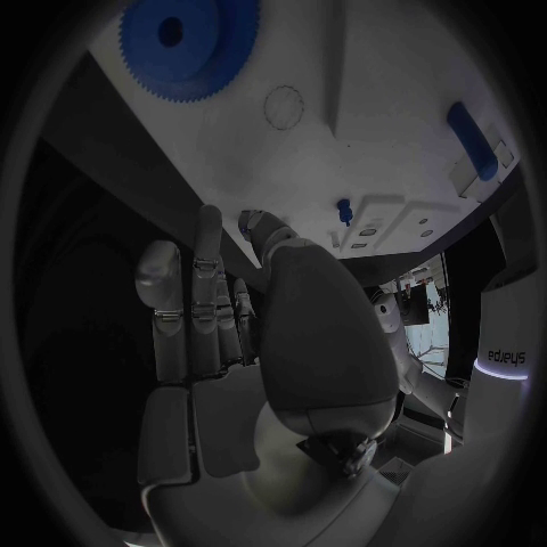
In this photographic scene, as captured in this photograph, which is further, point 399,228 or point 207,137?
point 399,228

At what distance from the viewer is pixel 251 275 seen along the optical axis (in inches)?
16.65

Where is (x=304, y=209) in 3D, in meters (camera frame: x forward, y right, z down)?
(0.156, 0.037, -0.055)

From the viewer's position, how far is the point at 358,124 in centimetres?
6.6

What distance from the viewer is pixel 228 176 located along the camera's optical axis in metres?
0.112

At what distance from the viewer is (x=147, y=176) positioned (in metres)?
0.099

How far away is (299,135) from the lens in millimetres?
84

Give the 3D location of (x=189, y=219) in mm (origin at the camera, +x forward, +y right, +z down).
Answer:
(170, -100, -53)

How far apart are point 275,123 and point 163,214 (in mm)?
154

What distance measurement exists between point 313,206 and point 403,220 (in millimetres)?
126

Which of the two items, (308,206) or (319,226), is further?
(319,226)

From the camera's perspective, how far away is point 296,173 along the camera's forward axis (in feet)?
0.374

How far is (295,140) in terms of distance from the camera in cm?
8.7

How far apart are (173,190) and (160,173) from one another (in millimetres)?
22

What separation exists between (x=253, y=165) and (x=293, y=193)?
4.5 centimetres

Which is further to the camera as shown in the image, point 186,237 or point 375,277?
point 375,277

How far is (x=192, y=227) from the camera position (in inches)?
7.34

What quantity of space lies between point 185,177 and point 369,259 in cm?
36.4

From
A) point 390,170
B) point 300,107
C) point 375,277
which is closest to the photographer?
point 300,107

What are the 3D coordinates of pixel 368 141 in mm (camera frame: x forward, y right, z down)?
(80, 70, -75)

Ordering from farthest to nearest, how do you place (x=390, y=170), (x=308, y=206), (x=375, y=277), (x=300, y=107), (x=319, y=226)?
(x=375, y=277), (x=319, y=226), (x=308, y=206), (x=390, y=170), (x=300, y=107)

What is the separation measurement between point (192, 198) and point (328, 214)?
5.88 inches

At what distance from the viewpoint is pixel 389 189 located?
0.119 meters
